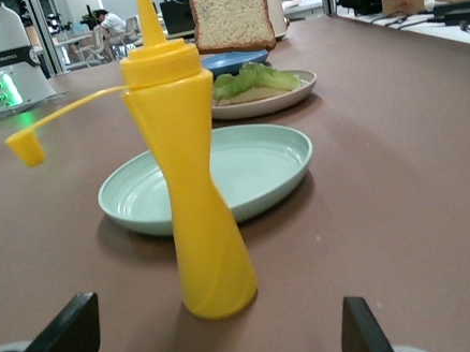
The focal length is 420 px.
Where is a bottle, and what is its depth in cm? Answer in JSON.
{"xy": [166, 91], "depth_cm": 18.5}
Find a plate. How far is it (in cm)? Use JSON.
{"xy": [274, 151], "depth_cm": 42.1}
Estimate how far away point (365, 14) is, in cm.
155.8
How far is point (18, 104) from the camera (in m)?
1.04
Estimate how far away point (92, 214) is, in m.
0.40
